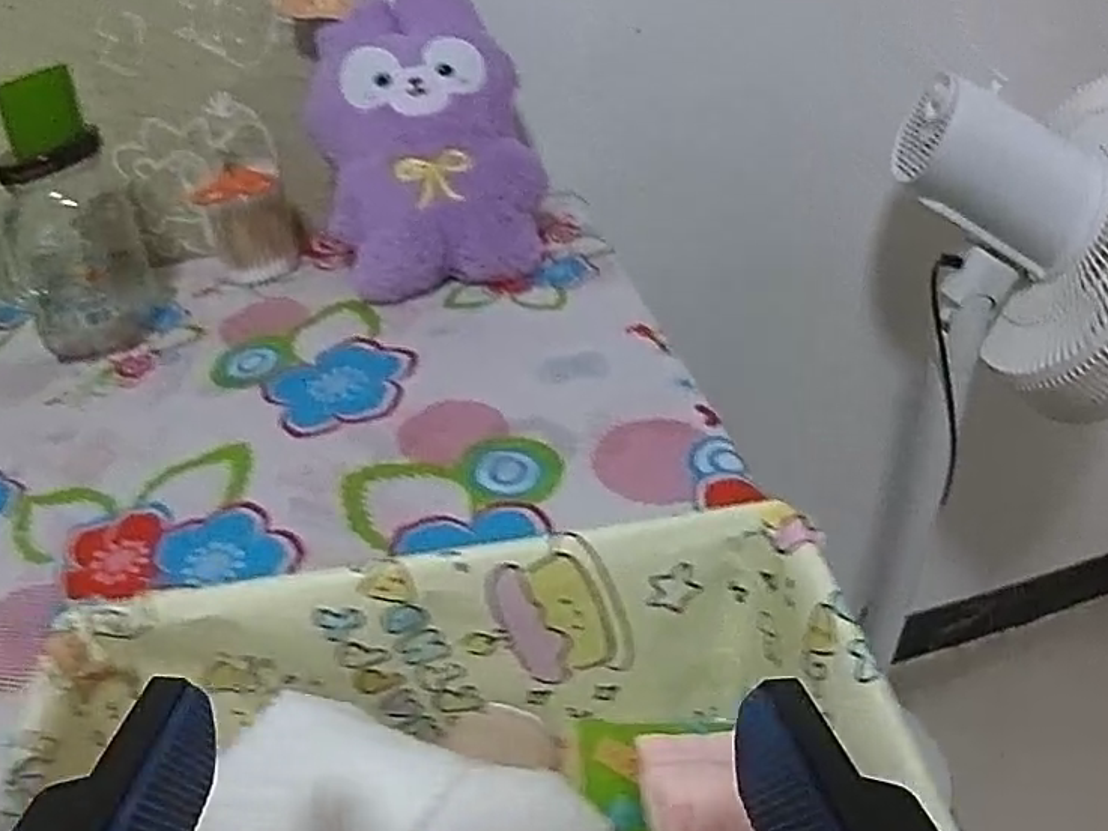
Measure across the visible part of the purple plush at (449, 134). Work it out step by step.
Physical span: about 12.0 cm
Endpoints: (332, 163), (516, 118)
Span in pixels = sqrt((516 - 332)^2 + (163 - 118)^2) = 189 px
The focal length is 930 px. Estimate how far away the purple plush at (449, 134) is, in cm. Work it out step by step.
Depth = focal length * physical span / span in pixels = 930 * 12.0 / 189 = 59.0 cm
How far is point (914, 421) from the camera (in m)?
0.89
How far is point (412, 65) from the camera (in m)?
0.55
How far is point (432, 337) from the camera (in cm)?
52.8
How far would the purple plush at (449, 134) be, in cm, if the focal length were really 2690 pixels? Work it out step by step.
Depth = focal length * physical span / span in pixels = 2690 * 12.0 / 189 = 170.8 cm
